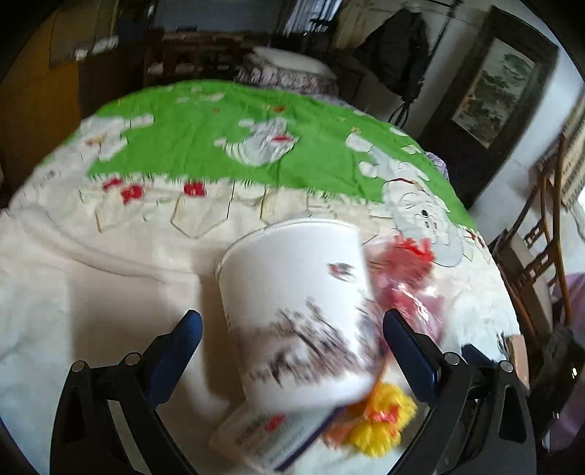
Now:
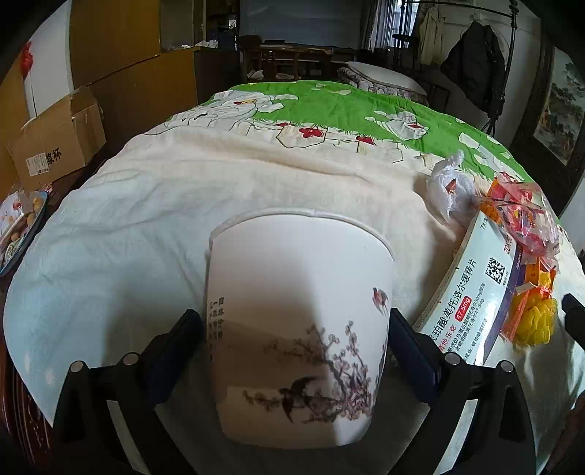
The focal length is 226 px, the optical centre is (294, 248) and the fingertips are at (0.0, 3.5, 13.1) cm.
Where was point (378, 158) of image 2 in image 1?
[192, 227]
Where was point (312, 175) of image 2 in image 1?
[110, 281]
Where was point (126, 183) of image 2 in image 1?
out of view
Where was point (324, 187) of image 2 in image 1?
[120, 297]
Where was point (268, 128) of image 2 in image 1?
[92, 195]
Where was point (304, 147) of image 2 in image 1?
[117, 225]
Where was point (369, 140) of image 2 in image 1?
[198, 187]
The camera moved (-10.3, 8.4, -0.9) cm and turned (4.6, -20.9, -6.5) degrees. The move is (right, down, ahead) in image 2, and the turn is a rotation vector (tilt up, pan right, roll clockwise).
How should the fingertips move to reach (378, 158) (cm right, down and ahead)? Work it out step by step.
Match in image 1: (192, 227)
Lens distortion: too large to triangulate
Depth by eye: about 21.1 cm
Right of the camera: about 8.8 cm
Down from the camera: about -9.5 cm
From the fingertips = (right, down, depth) - fingertips = (8.8, -9.5, 21.1) - (0.0, 3.5, 13.1) = (8.8, -13.0, 8.0) cm
Between the fingers? no
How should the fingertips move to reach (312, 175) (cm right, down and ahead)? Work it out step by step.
Match in image 1: (110, 281)
Lens distortion: large, but it has little effect on this depth
Corrected for the turn = (110, 281) rotated by (-4.6, 20.9, 6.5) degrees = (215, 279)
Disparity in y = 279 - 175 = 104 px
Pixels from centre = 279 - 248 = 31 px
Depth = (focal length * move down - pixels from centre * move ahead) / disparity = (226 * 8.4 - 31 * (-0.9)) / 104 = (1898.4 - (-27.9)) / 104 = 1926.3 / 104 = 18.5 cm
Right of the camera: about 1.5 cm
Down from the camera: about -6.3 cm
From the fingertips = (right, down, depth) - fingertips = (1.5, -6.3, 18.5) - (0.0, 3.5, 13.1) = (1.5, -9.8, 5.4) cm
Between the fingers? no
